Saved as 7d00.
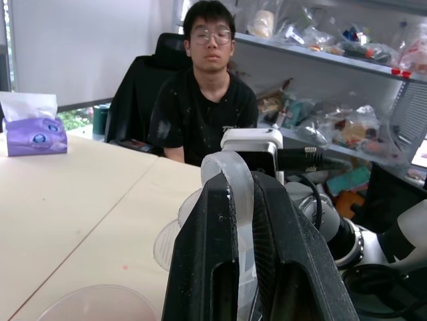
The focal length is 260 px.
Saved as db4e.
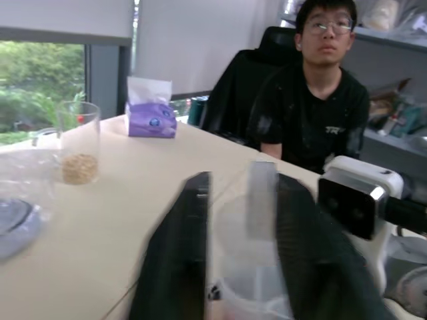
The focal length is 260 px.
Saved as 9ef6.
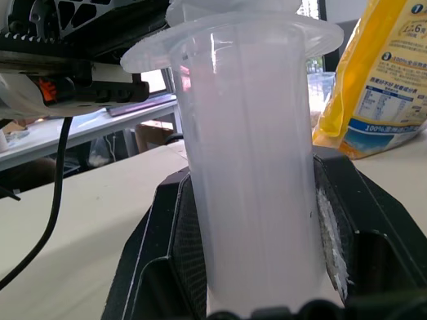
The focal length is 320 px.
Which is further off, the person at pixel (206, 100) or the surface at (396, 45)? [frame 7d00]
the surface at (396, 45)
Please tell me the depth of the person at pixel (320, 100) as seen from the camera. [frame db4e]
905 mm
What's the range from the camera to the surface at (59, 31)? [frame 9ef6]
110 mm
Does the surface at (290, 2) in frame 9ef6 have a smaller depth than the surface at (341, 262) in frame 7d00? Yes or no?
yes
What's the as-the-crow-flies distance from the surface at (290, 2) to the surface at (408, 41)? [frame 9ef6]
323 mm
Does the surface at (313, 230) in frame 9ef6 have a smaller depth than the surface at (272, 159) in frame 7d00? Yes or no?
yes
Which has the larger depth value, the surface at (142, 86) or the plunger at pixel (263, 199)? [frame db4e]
the surface at (142, 86)
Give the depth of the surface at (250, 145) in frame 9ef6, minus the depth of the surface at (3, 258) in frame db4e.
-220 mm
